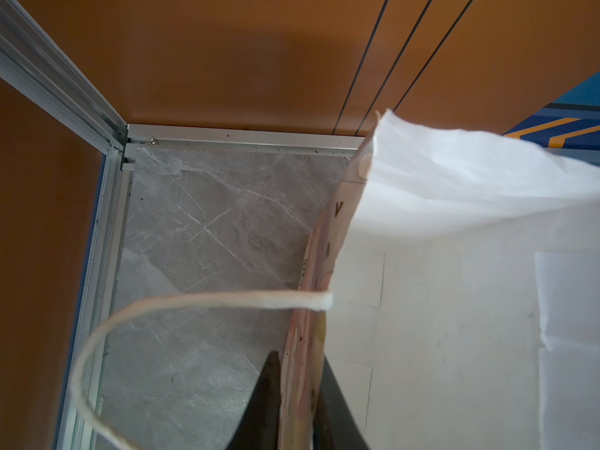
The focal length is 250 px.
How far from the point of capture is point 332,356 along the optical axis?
0.293m

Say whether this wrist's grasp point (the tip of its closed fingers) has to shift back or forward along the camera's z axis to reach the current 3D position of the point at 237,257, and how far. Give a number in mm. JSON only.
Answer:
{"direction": "forward", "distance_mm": 238}

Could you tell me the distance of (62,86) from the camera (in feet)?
0.898

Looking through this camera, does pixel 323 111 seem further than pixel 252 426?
Yes

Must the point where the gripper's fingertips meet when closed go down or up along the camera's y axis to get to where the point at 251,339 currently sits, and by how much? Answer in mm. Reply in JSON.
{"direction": "down", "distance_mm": 85}

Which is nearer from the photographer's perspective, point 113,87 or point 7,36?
point 7,36

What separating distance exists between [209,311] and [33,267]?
7.51 inches

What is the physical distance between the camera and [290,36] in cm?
24.5

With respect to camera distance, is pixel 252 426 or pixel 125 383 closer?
pixel 252 426

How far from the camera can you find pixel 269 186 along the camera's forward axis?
35.7 centimetres

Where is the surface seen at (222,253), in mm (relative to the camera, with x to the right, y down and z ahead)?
(-102, 35, 333)

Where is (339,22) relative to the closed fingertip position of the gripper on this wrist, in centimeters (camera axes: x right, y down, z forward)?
(3.8, -22.6, 13.6)

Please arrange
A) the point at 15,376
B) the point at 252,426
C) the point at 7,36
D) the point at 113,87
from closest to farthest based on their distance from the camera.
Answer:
the point at 252,426 → the point at 7,36 → the point at 15,376 → the point at 113,87

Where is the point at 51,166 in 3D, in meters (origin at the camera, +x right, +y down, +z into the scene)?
(-0.290, -0.064, 0.290)

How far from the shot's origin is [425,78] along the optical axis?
0.981 feet

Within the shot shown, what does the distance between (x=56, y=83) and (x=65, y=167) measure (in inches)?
3.57

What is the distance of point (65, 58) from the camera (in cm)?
26.3

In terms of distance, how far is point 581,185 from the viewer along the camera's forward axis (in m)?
0.102

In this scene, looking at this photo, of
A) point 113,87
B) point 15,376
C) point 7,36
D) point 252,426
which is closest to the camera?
point 252,426

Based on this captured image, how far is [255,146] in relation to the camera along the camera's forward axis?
1.224 feet

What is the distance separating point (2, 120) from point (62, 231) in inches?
4.87

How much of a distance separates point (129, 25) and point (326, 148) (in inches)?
10.24

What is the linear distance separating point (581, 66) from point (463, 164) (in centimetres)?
35.3

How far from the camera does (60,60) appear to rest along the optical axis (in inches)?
10.29

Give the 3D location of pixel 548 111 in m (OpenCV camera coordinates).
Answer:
(0.350, -0.150, 0.357)

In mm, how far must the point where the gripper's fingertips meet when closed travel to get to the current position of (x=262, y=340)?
243

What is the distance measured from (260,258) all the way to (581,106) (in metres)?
0.482
